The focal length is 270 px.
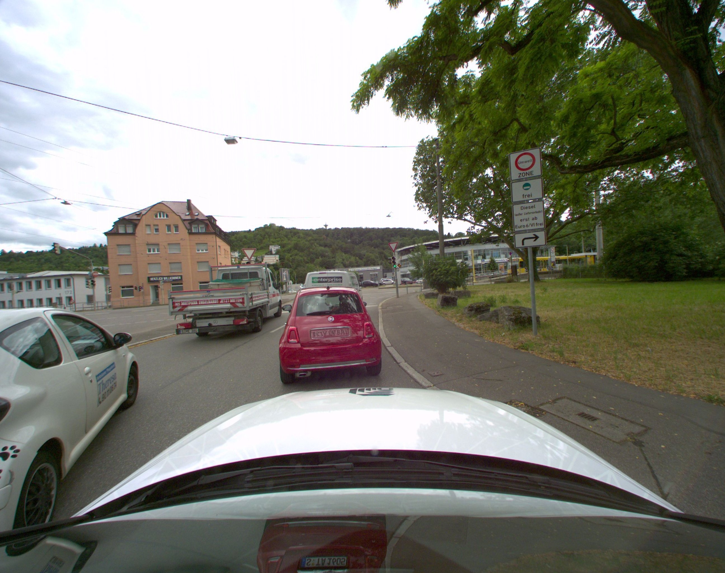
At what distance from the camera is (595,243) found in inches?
1421

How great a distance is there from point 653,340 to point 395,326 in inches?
216

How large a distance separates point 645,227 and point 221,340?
88.3 feet

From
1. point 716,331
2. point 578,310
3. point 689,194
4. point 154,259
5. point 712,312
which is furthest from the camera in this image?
point 154,259

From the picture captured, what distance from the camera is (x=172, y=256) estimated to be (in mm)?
45317

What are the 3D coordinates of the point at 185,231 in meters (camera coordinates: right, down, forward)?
(-30.77, -8.88, 45.88)

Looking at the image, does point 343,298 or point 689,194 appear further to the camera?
point 689,194

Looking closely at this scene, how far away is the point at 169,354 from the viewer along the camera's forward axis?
6786 mm

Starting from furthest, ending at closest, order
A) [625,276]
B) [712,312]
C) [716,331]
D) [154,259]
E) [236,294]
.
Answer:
[154,259], [625,276], [236,294], [712,312], [716,331]

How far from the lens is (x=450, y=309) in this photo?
34.1 ft

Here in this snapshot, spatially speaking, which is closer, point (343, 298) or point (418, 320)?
point (343, 298)

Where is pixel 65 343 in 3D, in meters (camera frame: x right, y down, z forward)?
(-2.51, 0.48, 2.25)

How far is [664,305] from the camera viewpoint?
7.71 metres

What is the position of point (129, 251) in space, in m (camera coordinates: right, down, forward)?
(-38.51, -5.32, 43.95)

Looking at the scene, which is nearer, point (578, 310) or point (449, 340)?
point (449, 340)

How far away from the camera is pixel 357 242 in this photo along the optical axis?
36.5 m

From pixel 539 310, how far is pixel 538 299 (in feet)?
9.80

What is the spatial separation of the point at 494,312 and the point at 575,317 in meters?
1.90

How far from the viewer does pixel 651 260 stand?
18.1 metres

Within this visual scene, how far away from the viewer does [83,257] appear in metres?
26.0

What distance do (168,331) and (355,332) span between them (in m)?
8.81

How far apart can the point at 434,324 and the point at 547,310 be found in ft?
12.5

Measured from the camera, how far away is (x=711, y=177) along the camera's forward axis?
407 centimetres
